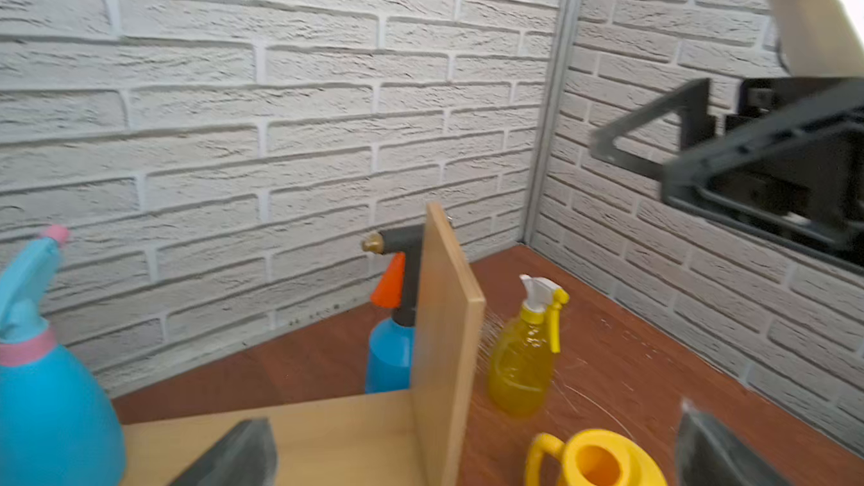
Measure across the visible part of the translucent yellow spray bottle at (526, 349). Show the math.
True size ≈ 18.2 cm
Edge pixels: (508, 413), (546, 279)
Size in pixels = √((546 − 508)² + (413 − 279)²) = 139 px
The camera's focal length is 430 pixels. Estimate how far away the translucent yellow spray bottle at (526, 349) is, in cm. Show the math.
Depth = focal length × true size / size in pixels = 430 × 18.2 / 139 = 56.3 cm
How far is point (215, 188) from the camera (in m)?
0.55
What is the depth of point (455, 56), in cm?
72.1
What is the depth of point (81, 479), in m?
0.33
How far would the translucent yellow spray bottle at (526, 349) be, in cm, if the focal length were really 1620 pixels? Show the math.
Depth = focal length × true size / size in pixels = 1620 × 18.2 / 139 = 212.1 cm
